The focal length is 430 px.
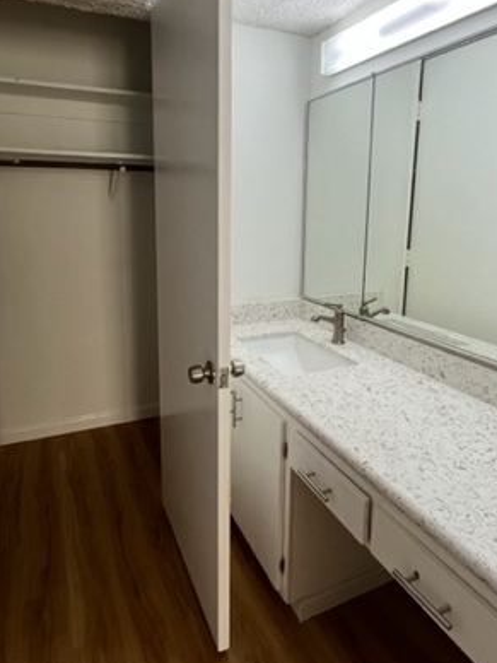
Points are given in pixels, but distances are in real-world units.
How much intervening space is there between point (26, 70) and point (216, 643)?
266 centimetres

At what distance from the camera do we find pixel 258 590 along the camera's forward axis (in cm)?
170

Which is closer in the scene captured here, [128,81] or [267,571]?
[267,571]

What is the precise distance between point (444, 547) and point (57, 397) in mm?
2299

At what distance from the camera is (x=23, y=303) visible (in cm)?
239

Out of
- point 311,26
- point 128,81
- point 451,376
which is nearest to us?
point 451,376

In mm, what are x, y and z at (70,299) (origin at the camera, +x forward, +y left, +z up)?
(2501, 1039, 205)

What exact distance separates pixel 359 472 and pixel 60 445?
6.58 ft

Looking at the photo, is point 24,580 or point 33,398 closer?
point 24,580

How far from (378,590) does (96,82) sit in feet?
9.01

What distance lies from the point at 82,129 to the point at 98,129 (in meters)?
0.08

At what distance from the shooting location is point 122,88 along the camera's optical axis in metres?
2.31

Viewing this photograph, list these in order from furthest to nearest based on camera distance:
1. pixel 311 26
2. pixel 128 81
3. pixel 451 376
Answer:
pixel 128 81 → pixel 311 26 → pixel 451 376

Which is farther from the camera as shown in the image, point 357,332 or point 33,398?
point 33,398

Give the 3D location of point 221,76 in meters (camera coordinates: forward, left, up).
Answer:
(0.97, 0.07, 0.62)

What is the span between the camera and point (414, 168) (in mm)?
1625

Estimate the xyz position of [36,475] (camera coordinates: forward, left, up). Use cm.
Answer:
(230, 108, -71)

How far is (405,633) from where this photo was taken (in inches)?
62.7

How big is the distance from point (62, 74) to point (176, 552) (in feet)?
7.93

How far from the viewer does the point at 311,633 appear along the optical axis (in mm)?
1571

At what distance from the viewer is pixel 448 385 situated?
1537mm

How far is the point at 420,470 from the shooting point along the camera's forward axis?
1067mm

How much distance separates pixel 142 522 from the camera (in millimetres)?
2016
